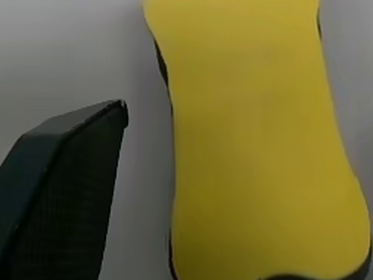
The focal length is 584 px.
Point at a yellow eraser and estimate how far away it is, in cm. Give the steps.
Pixel: (254, 136)
Edge pixels: (173, 148), (339, 127)
Size in pixels = √((339 - 173)² + (148 - 127)²) = 167 px
True size ≈ 3.0 cm
Distance = focal length · true size / size in pixels = 584 · 3.0 / 167 = 10.5 cm
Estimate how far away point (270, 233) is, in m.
0.095
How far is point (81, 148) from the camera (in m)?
0.080
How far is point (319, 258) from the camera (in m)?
0.093
